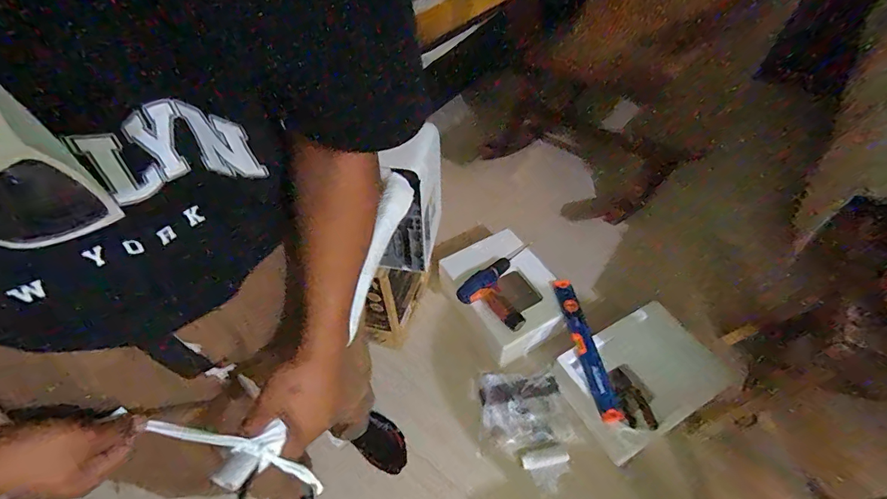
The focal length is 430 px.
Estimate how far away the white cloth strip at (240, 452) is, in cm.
47.5
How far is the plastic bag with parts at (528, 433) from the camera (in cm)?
115.1
